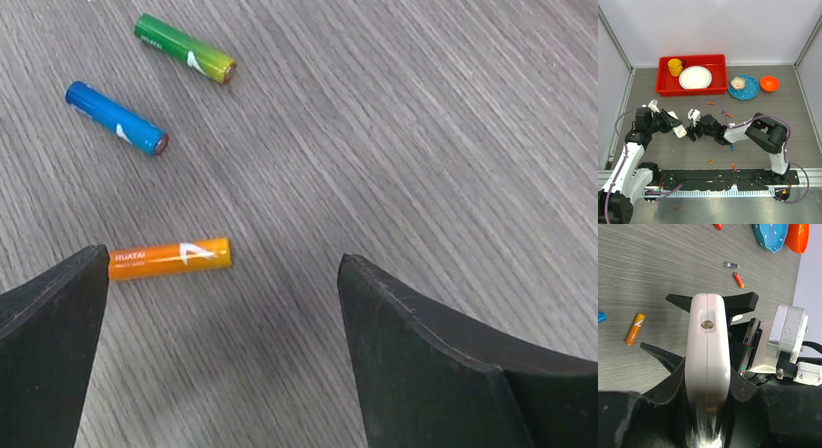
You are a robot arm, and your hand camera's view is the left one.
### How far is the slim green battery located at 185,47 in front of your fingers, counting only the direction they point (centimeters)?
8.5 centimeters.

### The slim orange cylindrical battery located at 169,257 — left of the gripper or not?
yep

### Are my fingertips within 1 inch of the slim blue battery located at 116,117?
nope

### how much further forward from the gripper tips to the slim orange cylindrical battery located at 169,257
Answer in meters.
Something like 0.011 meters.

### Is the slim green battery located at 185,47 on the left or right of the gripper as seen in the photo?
I'd say left.

